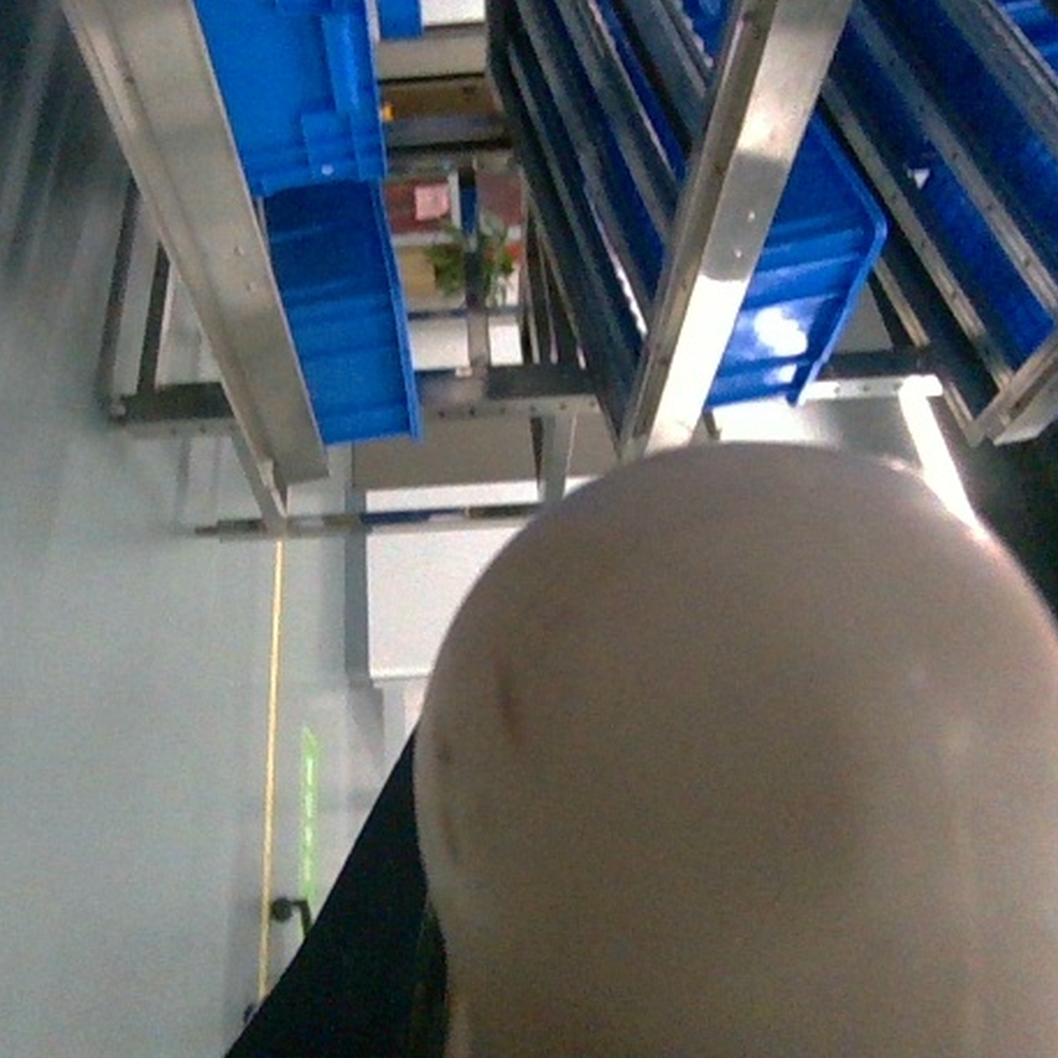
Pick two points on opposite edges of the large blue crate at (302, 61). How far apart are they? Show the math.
True span ≈ 14.9 cm
Endpoints: (215, 73), (371, 52)
Apparent span = √((371 − 215)² + (73 − 52)²) = 157 px
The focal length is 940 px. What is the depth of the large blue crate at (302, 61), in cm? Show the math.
Distance = focal length × true span / apparent span = 940 × 14.9 / 157 = 89.2 cm
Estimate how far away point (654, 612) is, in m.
0.079
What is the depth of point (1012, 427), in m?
1.578
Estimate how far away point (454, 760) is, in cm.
8.5
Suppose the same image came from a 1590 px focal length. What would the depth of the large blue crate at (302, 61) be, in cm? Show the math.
Distance = focal length × true span / apparent span = 1590 × 14.9 / 157 = 150.9 cm
